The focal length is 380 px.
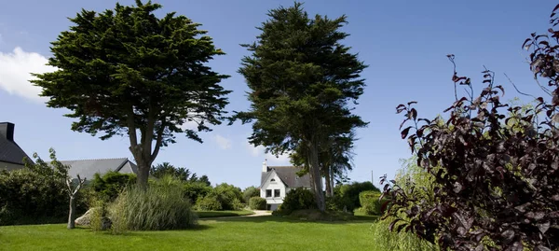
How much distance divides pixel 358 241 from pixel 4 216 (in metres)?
15.5

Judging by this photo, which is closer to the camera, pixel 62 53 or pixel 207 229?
pixel 207 229

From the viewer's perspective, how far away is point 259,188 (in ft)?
188

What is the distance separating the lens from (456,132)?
8.24ft

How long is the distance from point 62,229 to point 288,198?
13982 mm

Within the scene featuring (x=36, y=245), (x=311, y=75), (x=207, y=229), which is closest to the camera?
(x=36, y=245)

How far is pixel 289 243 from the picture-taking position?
1056 cm

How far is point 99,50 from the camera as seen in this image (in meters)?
21.1

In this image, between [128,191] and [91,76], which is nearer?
[128,191]

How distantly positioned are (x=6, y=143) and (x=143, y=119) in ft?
61.2

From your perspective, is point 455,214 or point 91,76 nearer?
point 455,214

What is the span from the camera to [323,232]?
13680 millimetres

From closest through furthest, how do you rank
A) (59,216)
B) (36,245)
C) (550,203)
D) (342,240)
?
1. (550,203)
2. (36,245)
3. (342,240)
4. (59,216)

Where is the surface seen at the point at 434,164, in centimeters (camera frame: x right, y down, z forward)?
(108, 27, 268)

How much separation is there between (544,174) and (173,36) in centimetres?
2126

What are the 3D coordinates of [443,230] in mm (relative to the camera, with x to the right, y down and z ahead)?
(1217, 784, 2863)

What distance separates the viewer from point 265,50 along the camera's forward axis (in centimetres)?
2350

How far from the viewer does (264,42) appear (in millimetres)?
24859

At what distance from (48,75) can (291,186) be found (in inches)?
1453

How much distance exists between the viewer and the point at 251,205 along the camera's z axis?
4228 cm

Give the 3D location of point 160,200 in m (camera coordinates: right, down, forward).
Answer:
(-4.26, 2.68, 13.81)

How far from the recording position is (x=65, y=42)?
2130cm

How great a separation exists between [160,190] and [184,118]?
30.5ft
